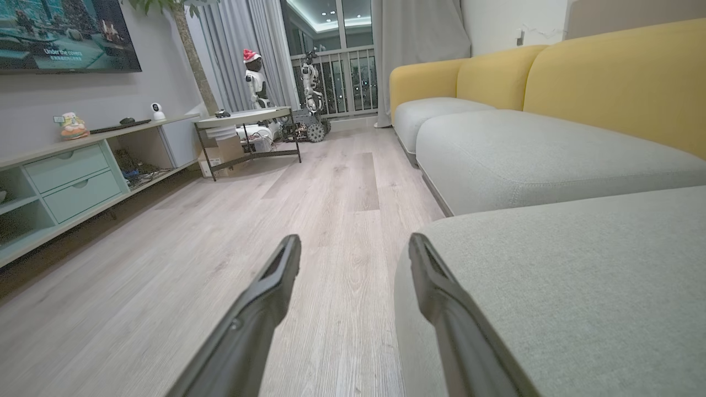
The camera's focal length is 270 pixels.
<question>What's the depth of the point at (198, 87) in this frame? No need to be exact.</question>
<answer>Maybe 104 inches.</answer>
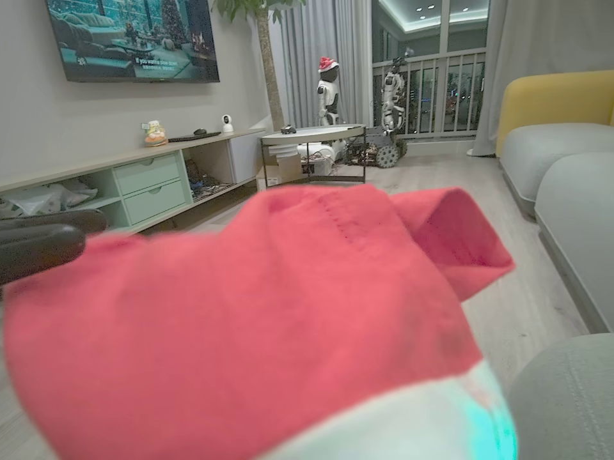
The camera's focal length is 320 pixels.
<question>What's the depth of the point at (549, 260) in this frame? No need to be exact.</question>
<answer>Maybe 50 inches.</answer>
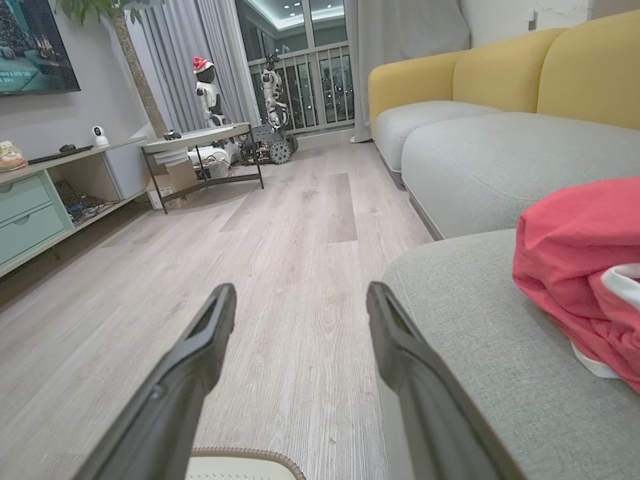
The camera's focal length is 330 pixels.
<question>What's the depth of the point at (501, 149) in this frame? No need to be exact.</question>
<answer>Maybe 36 inches.</answer>
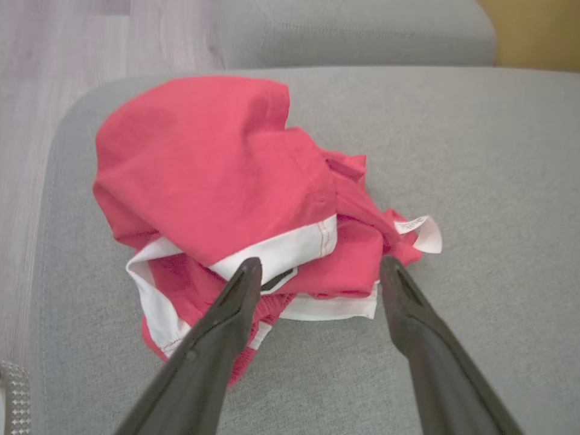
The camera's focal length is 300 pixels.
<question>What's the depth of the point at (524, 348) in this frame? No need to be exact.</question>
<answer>Maybe 11 inches.</answer>
